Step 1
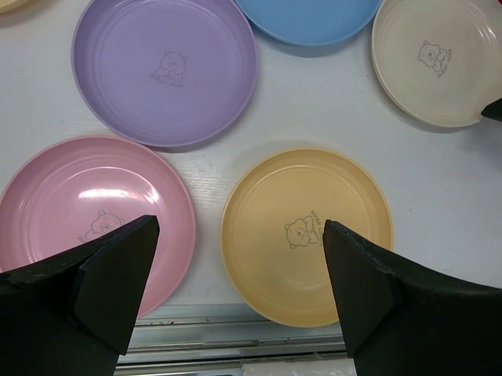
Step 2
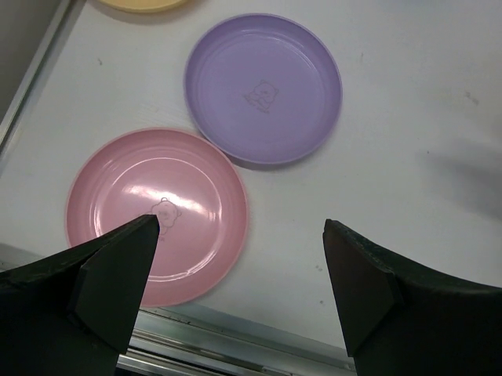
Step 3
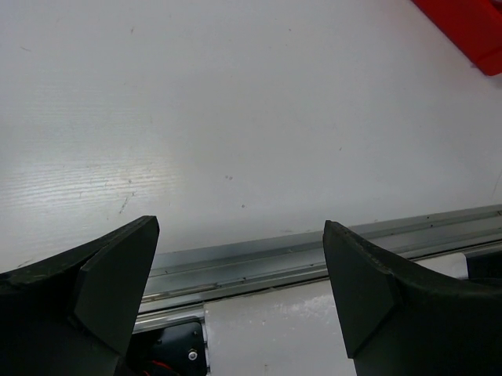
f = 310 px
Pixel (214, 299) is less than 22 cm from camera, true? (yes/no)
no

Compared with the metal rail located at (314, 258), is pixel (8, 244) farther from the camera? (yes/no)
no

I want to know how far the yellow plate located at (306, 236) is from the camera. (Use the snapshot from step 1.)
36.3 cm

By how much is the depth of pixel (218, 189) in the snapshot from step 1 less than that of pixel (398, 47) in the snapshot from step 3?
11.1 cm

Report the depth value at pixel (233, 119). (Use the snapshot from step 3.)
39.3 cm

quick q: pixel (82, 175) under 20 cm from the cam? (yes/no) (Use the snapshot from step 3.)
no

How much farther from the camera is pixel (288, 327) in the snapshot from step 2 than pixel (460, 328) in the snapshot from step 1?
30.8 cm

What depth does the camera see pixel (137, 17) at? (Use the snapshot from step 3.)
36.7 cm

